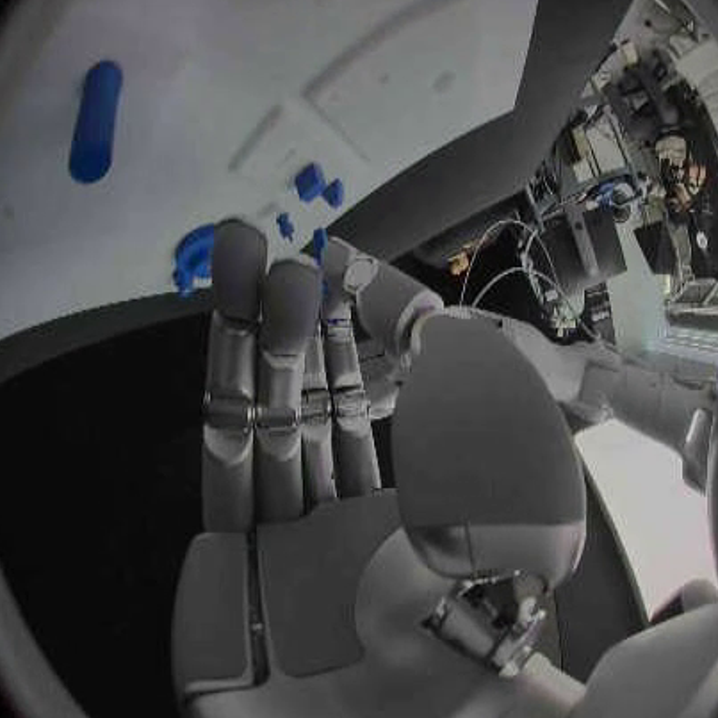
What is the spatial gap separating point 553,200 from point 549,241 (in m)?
0.175

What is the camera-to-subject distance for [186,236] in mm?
165

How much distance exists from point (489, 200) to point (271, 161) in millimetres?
548

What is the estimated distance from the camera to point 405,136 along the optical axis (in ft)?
0.592

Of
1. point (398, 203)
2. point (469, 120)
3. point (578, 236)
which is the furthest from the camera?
point (578, 236)

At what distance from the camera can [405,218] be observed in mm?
411

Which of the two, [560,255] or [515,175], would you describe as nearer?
[515,175]

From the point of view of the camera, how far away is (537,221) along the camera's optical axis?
882 mm

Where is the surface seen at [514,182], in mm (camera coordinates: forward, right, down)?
(414, 346, -322)

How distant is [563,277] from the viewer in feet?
3.002

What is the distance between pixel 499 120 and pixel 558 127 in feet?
0.522

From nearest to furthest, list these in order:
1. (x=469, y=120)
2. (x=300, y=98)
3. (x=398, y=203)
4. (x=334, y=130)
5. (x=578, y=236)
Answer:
(x=300, y=98) < (x=334, y=130) < (x=469, y=120) < (x=398, y=203) < (x=578, y=236)

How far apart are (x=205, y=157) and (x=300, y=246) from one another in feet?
0.685

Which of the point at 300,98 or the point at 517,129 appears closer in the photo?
the point at 300,98

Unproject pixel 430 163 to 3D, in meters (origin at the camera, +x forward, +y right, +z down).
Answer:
(0.251, 0.086, -0.196)

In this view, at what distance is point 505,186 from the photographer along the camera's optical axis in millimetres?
422

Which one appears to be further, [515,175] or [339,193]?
[515,175]

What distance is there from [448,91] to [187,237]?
0.235m

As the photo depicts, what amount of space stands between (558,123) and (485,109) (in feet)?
0.625

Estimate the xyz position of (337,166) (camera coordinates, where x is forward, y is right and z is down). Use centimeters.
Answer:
(18.8, -2.1, -13.7)

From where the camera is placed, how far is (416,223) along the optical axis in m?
0.462

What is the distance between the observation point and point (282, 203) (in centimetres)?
20.3

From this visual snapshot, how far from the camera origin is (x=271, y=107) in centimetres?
10.6
